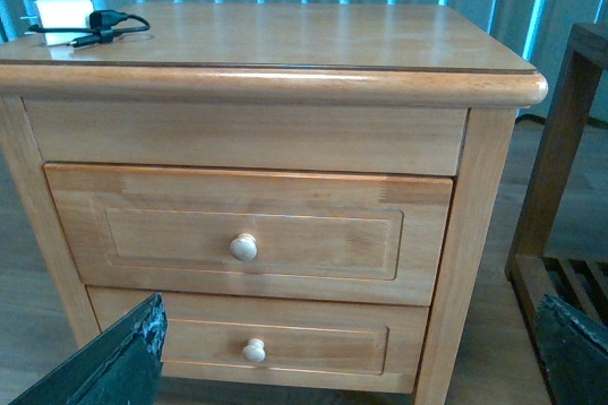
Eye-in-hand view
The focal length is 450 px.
The planar move that aligns the end effector with the charger @ column 65, row 16 is 22.5 cm to the left and 1.5 cm up.
The straight-line distance between the gripper tips and the pale round knob @ column 243, row 247 is 32.9 cm.
The approach-axis offset between the TCP and the charger @ column 65, row 16 is 35.3 cm.
